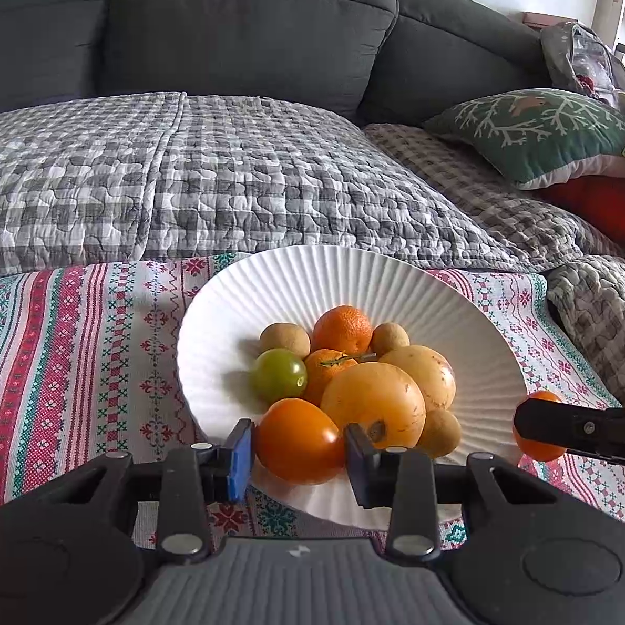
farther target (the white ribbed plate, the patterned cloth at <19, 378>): white ribbed plate
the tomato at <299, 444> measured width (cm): 3.4
